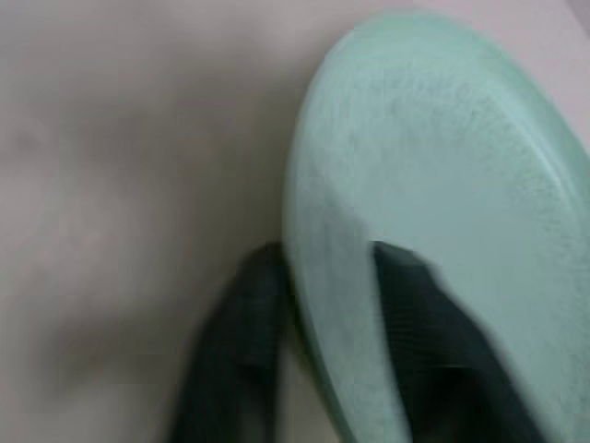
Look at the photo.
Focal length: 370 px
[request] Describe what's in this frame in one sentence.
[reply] A pale green, plate-like object is tilted between two dark gripper fingers, with a plain light surface behind it.
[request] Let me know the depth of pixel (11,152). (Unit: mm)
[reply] 87 millimetres.
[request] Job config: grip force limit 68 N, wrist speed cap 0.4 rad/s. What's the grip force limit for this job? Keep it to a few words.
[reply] 68 N
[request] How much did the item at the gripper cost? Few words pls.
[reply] Can't tell from a photo.
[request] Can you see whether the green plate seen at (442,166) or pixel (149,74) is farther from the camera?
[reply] The green plate seen at (442,166).
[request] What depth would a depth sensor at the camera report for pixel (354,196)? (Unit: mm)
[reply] 129 millimetres.
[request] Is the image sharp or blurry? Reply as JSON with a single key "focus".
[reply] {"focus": "blurry"}
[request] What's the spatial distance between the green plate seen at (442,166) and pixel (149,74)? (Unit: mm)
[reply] 125 millimetres.
